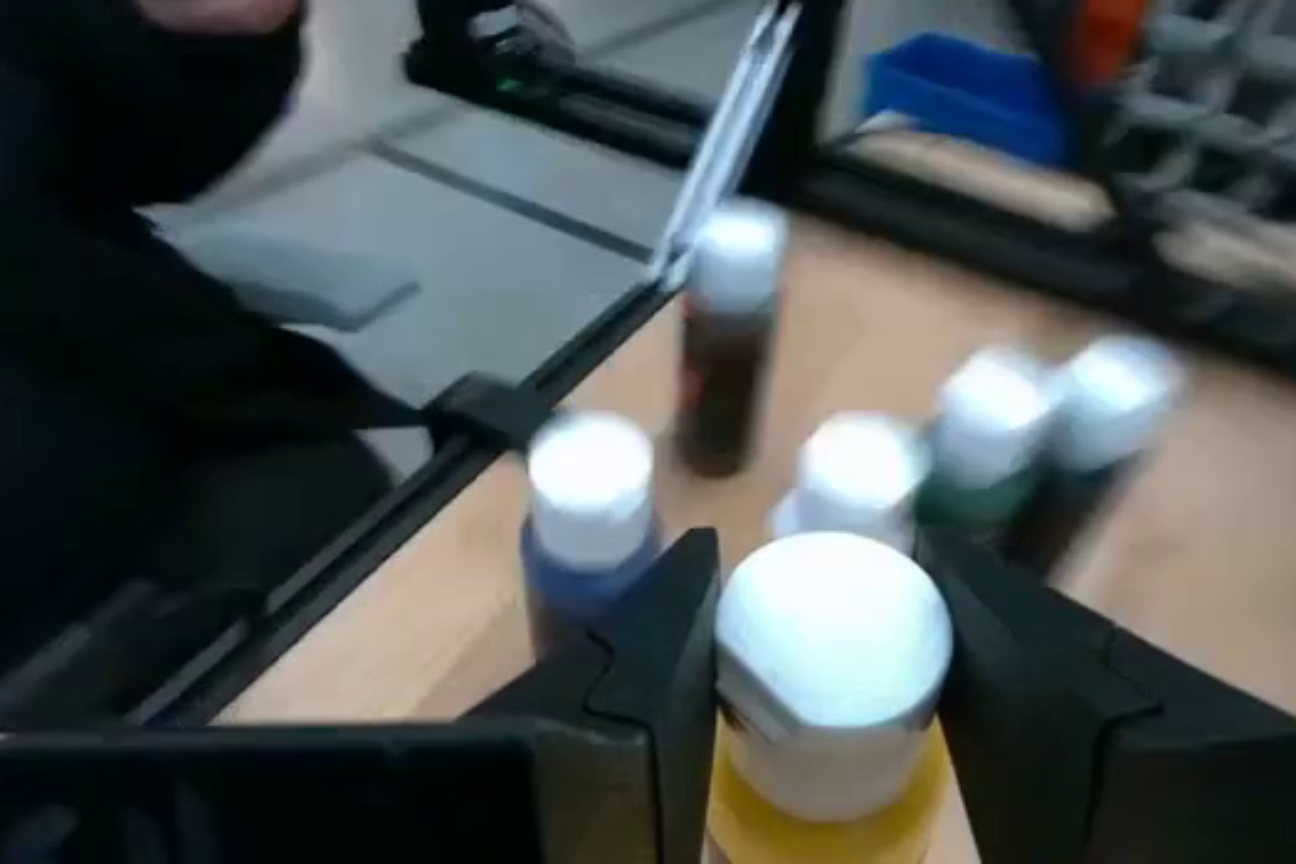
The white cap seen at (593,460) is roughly 2.4 centimeters across.
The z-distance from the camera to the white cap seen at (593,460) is 17.1 centimeters.
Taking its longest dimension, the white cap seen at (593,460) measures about 3.4 centimeters.
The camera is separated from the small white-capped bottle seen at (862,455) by 18.0 centimeters.
